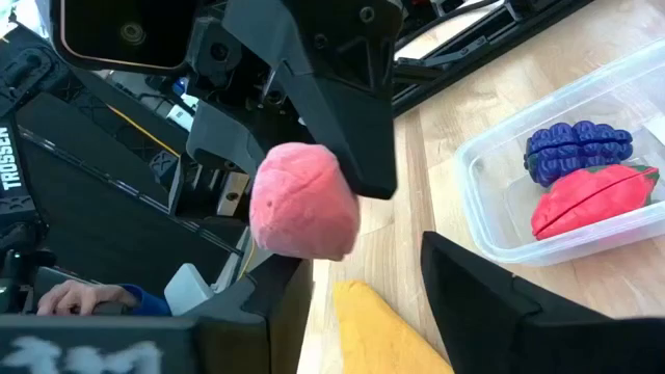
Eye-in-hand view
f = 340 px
**Report the depth value at pixel (414, 43). Tell me briefly.**
56.4 centimetres from the camera.

**Report the depth value at pixel (568, 132). Tell me briefly.**
23.7 centimetres from the camera.

**Report the depth value at pixel (433, 229). Tell me briefly.**
32.7 centimetres from the camera.

